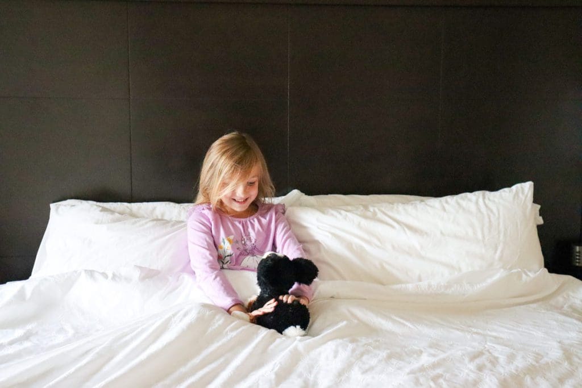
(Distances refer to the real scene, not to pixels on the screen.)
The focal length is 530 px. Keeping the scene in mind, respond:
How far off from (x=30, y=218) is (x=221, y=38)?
3.34 feet

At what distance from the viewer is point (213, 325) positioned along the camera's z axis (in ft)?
4.30

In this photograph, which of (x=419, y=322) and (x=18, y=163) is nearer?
(x=419, y=322)

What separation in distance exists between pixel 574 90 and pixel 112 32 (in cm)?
189

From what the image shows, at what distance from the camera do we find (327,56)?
83.2 inches

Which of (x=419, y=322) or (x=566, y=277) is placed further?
(x=566, y=277)

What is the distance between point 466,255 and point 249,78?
1055 mm

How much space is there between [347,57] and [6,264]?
1.57 m

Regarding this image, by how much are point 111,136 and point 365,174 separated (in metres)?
1.02

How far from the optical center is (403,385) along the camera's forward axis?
1113 millimetres

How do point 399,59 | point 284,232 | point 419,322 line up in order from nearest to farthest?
point 419,322
point 284,232
point 399,59

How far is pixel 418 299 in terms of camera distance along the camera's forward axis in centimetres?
162

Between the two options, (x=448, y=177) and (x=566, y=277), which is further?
(x=448, y=177)

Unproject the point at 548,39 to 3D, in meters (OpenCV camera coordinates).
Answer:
(1.06, -0.64, 2.18)

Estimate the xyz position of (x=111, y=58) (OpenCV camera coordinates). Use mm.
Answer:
(-687, -521, 2025)

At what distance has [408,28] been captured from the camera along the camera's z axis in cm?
213

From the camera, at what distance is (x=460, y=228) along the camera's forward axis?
73.0 inches

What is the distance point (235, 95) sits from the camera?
2084 millimetres

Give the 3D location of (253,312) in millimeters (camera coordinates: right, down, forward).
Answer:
(-107, 336, 1495)

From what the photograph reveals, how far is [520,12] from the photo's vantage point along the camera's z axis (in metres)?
2.17

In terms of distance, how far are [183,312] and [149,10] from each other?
1.25m

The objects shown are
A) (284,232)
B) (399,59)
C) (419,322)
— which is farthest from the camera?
(399,59)

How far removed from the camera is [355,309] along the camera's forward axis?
152 cm
